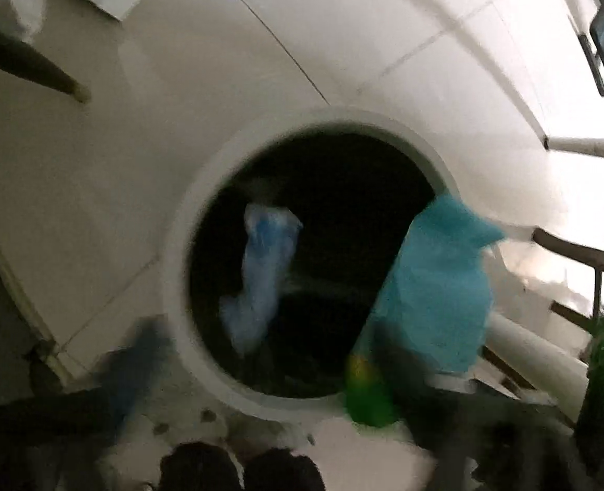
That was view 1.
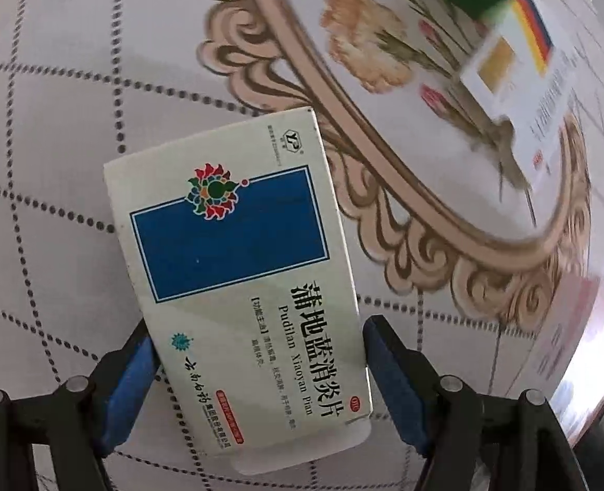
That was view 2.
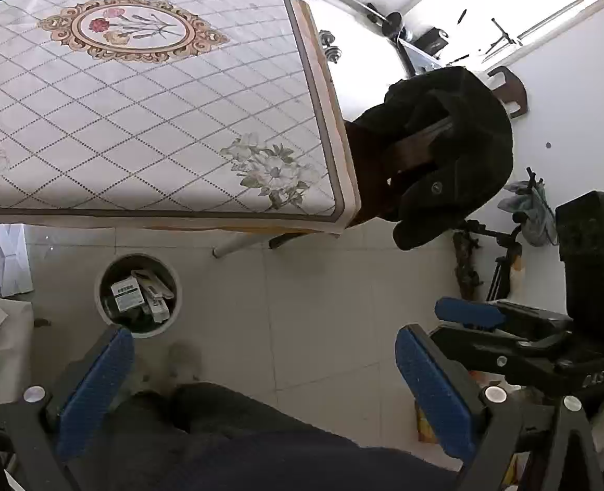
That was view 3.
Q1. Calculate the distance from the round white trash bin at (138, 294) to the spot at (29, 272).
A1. about 46.4 cm

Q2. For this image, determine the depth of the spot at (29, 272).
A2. about 78.9 cm

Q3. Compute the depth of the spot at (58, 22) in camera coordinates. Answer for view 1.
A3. about 27.7 cm

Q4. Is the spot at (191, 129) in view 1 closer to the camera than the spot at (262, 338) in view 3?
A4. yes

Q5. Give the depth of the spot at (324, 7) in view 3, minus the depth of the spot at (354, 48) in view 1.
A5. 182.6 cm

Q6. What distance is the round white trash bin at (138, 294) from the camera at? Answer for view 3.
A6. about 78.8 cm

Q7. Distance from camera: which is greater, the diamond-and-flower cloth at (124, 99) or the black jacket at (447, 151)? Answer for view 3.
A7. the black jacket

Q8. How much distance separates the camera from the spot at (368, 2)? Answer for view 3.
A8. about 254.6 cm

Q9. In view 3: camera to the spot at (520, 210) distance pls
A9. about 158.4 cm

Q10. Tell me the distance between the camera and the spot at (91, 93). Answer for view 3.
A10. about 39.6 cm

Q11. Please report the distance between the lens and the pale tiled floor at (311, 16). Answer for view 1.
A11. about 40.0 cm

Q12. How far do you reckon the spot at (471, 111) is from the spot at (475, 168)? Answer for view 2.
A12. about 3.4 cm

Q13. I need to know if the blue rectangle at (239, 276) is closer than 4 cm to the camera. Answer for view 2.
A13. no

